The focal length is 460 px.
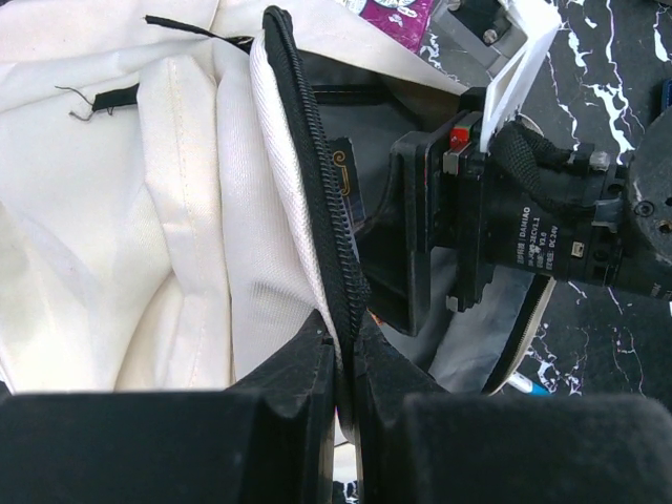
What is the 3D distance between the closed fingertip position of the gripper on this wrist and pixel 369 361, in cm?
5.8

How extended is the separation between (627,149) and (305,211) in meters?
0.365

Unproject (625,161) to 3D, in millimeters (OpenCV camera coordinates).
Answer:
(245, -77, 374)

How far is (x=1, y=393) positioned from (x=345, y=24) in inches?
15.60

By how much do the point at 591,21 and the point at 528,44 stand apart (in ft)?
0.807

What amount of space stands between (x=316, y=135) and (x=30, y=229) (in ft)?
0.976

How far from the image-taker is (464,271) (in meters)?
0.215

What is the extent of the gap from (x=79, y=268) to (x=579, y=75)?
1.354ft

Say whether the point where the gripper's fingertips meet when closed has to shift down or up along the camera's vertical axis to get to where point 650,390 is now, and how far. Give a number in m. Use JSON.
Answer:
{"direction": "down", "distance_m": 0.110}

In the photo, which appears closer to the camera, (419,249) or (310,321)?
(310,321)

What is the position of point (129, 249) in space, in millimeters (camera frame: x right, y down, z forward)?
(-141, -2, 315)

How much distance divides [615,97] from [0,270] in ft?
1.671

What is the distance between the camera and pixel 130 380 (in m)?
0.336

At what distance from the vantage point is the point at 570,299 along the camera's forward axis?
0.393m

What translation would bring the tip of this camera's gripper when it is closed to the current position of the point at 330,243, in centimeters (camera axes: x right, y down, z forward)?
(-0.4, -2.1, -2.9)

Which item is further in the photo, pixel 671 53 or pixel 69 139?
pixel 671 53

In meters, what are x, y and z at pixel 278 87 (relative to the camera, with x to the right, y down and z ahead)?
(-0.016, -0.047, 0.132)

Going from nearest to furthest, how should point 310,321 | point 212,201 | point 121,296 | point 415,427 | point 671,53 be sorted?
point 415,427, point 310,321, point 212,201, point 121,296, point 671,53

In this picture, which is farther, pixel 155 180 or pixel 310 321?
pixel 155 180

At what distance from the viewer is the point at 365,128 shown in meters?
0.338

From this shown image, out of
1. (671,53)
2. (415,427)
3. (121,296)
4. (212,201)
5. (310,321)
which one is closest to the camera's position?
(415,427)

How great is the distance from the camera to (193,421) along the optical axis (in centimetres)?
3.2

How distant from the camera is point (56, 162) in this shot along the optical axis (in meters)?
0.322

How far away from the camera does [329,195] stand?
0.122 metres

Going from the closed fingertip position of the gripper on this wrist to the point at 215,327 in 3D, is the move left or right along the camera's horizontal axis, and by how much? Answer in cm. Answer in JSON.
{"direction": "left", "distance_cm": 8.4}

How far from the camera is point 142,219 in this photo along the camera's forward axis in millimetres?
312

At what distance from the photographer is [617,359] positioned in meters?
0.404
